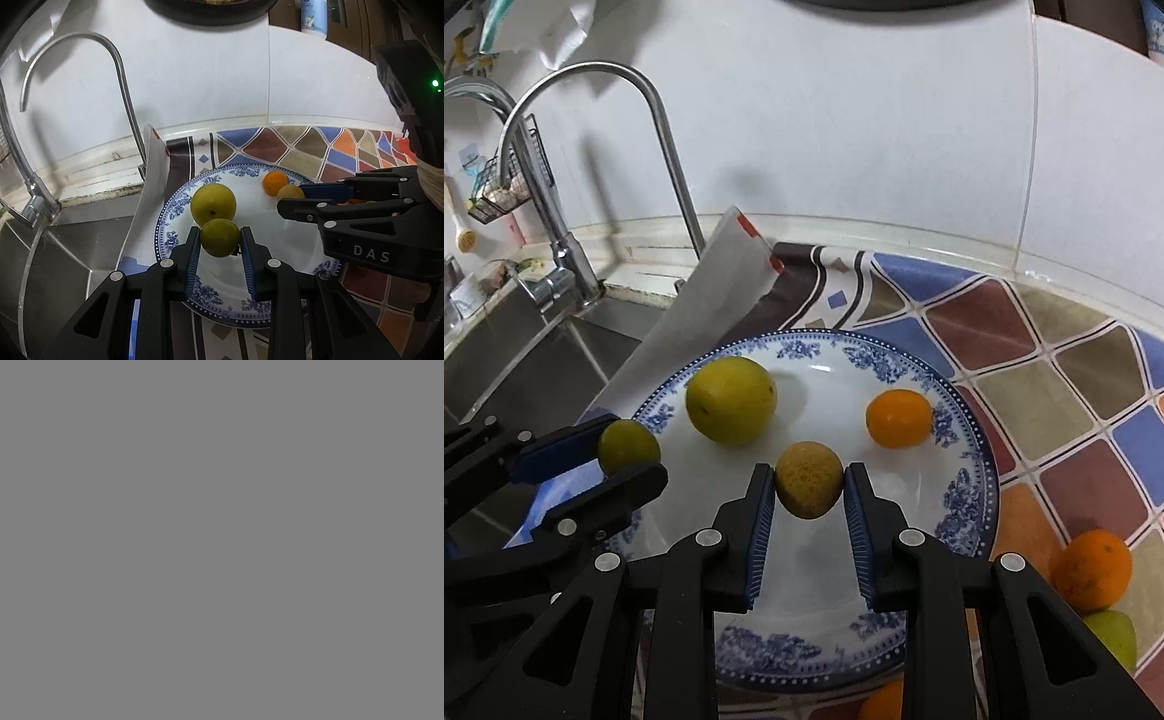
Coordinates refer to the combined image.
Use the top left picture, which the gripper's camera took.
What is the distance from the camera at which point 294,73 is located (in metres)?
0.249

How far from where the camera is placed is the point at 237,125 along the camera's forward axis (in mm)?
300

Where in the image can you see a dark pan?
[211, 10]

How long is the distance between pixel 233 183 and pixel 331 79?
1.060ft

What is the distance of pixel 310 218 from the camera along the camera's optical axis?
107 mm

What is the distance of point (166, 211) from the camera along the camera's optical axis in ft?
0.651

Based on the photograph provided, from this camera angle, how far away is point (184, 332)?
0.106 metres

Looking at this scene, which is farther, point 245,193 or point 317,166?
point 317,166

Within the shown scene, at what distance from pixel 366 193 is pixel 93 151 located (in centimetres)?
42.3

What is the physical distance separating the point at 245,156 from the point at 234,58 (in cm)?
17.9

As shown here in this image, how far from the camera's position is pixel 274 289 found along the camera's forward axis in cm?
6.5

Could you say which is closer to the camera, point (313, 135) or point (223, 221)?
point (223, 221)

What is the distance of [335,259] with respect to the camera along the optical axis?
0.431 feet

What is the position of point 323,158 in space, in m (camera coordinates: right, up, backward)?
(0.205, 0.058, -0.290)

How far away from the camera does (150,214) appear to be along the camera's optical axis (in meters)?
0.186

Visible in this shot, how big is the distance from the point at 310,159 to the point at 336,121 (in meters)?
0.164

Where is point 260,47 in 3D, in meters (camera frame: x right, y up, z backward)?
(0.070, 0.242, -0.211)

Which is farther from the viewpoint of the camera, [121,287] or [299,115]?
[299,115]
